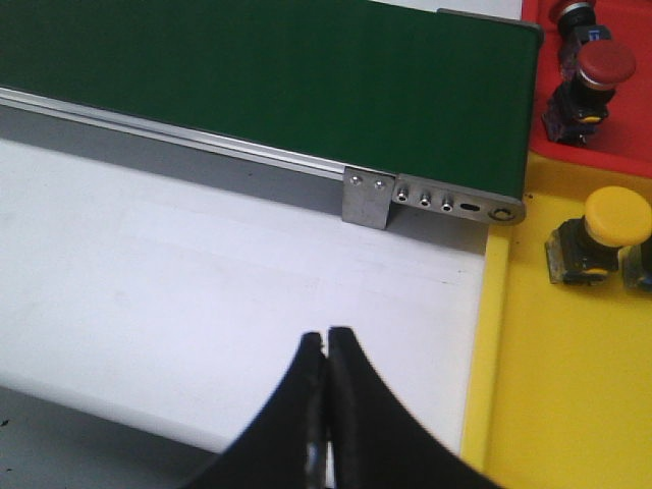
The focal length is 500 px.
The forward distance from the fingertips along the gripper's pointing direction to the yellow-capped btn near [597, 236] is 17 cm.
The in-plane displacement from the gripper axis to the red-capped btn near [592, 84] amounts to 18 cm to the right and 4 cm up.
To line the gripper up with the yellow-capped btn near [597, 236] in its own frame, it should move 15 cm to the right and 3 cm down.
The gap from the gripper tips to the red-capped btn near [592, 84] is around 32 cm.
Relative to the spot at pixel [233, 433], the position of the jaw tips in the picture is higher.
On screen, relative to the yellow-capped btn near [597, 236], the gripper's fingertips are lower.
